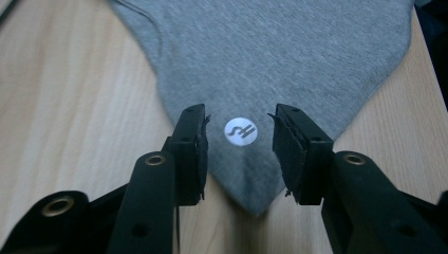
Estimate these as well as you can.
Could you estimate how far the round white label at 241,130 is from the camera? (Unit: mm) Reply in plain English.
The z-distance from the camera to the round white label at 241,130 is 127 millimeters.
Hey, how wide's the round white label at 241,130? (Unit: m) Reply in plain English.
The physical width of the round white label at 241,130 comes out to 0.018 meters.
